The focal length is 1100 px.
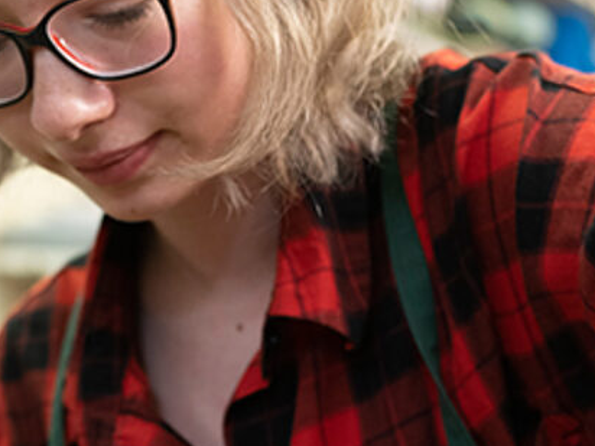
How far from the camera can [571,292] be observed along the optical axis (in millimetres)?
700

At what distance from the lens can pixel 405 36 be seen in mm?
851

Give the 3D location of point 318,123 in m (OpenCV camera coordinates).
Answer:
(0.01, -0.07, 0.79)

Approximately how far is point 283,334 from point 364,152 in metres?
0.15

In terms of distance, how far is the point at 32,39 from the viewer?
0.68 metres

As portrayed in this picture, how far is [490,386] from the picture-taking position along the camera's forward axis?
2.46 ft

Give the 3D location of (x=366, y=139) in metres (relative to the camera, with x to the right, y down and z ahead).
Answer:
(0.05, -0.06, 0.80)

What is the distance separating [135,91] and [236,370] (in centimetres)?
25

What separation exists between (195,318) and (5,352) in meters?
0.20

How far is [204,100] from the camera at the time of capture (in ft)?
2.39

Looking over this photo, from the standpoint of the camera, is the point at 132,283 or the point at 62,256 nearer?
the point at 132,283

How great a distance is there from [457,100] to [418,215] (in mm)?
86

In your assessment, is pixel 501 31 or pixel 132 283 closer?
pixel 132 283

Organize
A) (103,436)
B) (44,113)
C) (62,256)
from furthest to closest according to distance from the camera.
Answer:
1. (62,256)
2. (103,436)
3. (44,113)

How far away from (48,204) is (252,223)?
113 cm

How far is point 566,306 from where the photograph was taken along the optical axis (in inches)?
28.0

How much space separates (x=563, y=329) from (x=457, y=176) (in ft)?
0.41

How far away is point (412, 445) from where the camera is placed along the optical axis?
2.50 feet

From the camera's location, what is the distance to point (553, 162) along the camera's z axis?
0.69 metres

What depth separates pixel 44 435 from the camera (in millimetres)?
939

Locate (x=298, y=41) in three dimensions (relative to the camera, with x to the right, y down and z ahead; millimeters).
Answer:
(0, -124, 748)

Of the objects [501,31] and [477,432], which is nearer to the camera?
[477,432]

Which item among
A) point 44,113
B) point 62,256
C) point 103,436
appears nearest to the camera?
point 44,113
